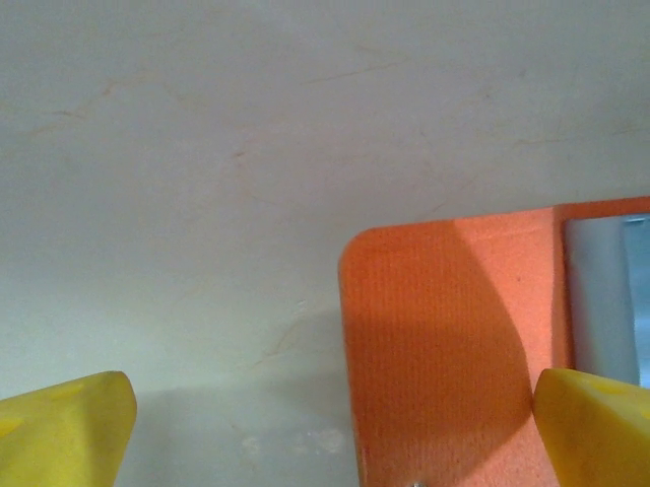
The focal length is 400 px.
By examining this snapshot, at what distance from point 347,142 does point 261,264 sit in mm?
42

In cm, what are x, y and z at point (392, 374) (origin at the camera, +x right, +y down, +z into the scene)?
(1.6, 3.1, 9.4)

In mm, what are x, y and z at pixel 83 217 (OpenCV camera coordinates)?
(-71, -7, 116)

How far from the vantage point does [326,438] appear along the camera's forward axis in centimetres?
11.6

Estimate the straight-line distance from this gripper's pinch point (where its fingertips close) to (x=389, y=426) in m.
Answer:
0.016

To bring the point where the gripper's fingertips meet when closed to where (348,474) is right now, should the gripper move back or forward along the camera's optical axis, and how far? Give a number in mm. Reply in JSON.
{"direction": "forward", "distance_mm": 22}

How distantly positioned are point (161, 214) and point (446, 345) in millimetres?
85

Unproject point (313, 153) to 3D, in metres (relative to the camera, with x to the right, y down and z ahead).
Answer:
(-0.003, -0.025, 0.112)

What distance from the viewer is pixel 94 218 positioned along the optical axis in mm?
116

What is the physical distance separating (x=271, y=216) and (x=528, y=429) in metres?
0.087

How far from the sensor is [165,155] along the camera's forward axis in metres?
0.114

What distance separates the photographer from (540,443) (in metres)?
0.101

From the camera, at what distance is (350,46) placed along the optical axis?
0.111m

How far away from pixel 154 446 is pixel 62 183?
0.083m

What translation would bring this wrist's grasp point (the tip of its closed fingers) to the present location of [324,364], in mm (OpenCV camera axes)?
(-2, 0, 21)

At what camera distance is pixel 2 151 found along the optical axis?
0.381 feet

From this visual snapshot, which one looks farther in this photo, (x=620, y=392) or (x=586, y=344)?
(x=586, y=344)

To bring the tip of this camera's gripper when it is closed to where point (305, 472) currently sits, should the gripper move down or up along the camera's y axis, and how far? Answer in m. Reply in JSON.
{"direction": "down", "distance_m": 0.032}

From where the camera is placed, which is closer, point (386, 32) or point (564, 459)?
point (564, 459)

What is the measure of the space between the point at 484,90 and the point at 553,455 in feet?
0.302

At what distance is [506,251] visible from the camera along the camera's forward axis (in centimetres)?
10.0

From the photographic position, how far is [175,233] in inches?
4.52

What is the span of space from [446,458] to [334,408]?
33mm

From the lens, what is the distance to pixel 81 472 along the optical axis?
0.249 ft

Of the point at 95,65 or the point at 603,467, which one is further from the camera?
the point at 95,65
